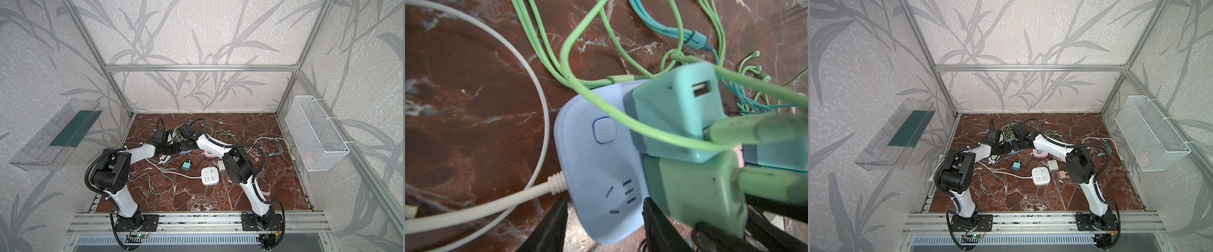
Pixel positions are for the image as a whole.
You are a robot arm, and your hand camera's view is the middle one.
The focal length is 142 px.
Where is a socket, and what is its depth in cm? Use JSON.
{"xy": [596, 156], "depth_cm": 8.9}
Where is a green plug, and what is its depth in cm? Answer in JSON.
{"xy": [695, 192], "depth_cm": 7.3}
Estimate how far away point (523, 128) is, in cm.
9.9
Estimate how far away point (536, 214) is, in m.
0.10
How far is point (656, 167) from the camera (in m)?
0.09
